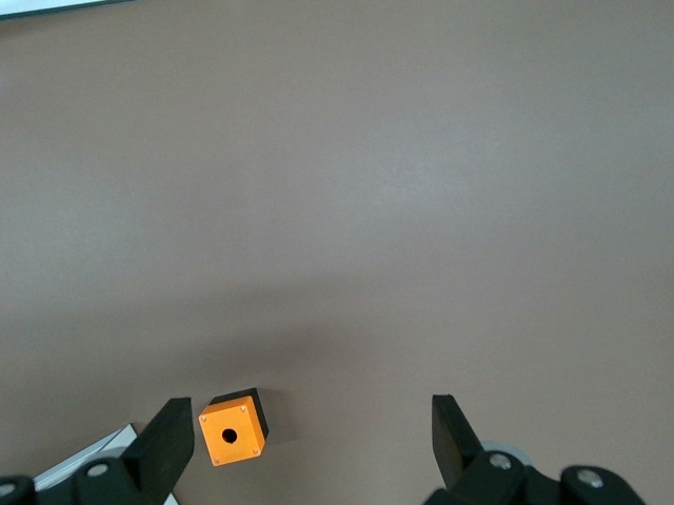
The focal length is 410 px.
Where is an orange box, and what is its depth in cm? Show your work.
Pixel: (233, 421)
Endpoints: (225, 394), (243, 459)
Apparent size = √((243 - 225)² + (459 - 394)²) = 67 px
True size ≈ 9.6 cm
Depth = focal length · true size / apparent size = 410 · 9.6 / 67 = 58.7 cm
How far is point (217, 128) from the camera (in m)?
0.605
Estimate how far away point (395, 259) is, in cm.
61.0
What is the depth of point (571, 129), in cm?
58.6
